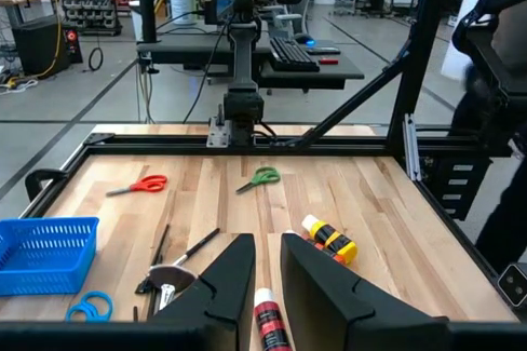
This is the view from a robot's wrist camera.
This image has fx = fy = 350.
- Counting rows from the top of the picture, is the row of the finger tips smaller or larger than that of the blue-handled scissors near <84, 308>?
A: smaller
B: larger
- A
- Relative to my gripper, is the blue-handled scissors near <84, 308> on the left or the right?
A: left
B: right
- A
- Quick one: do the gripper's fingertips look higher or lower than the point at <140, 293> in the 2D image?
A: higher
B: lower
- A
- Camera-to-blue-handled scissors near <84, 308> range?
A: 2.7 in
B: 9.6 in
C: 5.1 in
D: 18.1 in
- D
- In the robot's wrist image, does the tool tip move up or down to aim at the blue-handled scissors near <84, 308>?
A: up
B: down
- B
